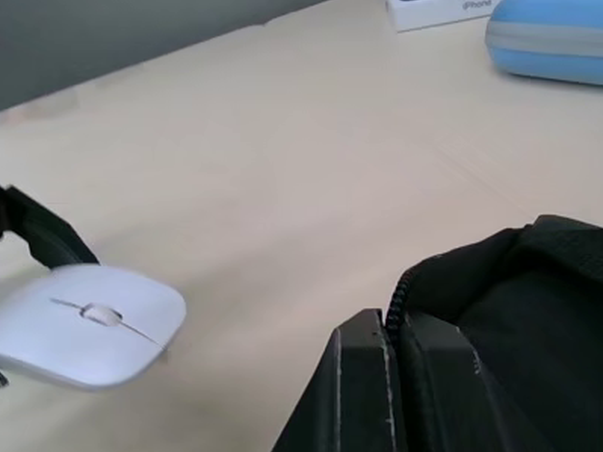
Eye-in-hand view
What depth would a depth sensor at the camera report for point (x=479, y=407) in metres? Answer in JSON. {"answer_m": 0.064}
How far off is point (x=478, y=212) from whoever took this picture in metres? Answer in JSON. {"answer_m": 0.363}
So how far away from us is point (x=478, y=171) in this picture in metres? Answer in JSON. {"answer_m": 0.397}
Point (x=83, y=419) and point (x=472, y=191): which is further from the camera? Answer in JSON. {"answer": "point (x=472, y=191)"}
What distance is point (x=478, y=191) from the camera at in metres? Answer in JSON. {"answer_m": 0.380}
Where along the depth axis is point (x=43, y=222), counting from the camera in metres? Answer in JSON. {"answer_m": 0.289}
